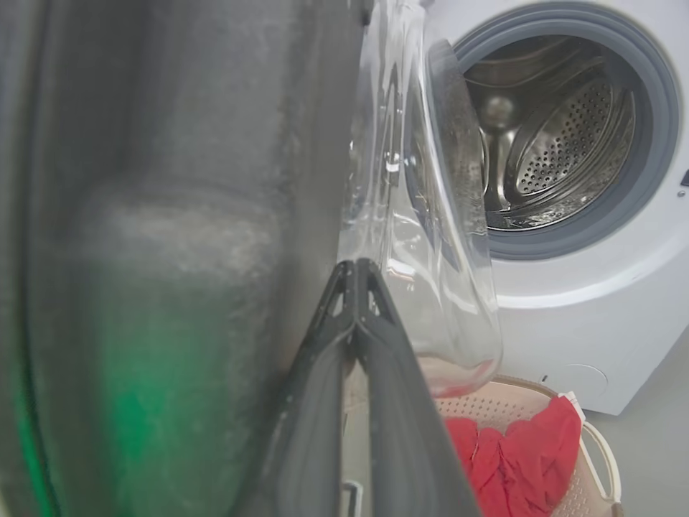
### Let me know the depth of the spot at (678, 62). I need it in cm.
36 cm.

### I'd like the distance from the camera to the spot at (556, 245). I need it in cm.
52 cm.

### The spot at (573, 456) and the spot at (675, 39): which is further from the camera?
The spot at (573, 456).

